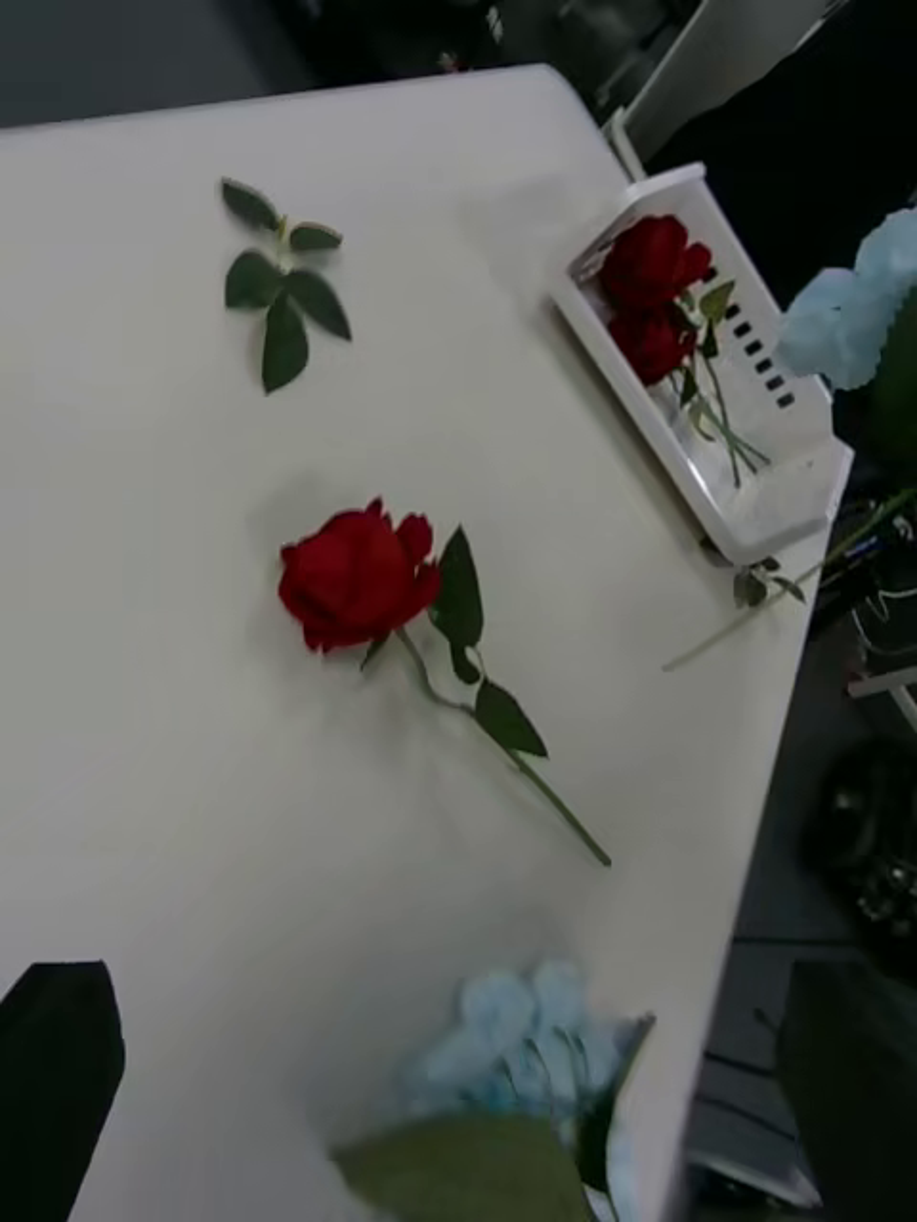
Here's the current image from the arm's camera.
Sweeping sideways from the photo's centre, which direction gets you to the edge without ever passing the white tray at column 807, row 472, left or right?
left
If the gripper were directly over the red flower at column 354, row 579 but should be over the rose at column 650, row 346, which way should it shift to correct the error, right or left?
right
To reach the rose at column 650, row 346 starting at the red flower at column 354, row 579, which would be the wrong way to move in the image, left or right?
left
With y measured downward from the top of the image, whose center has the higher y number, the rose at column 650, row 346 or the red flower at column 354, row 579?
the red flower
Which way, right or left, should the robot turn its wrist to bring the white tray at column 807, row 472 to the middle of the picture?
right
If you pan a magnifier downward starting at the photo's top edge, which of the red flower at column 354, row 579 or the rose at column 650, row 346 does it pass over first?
the rose
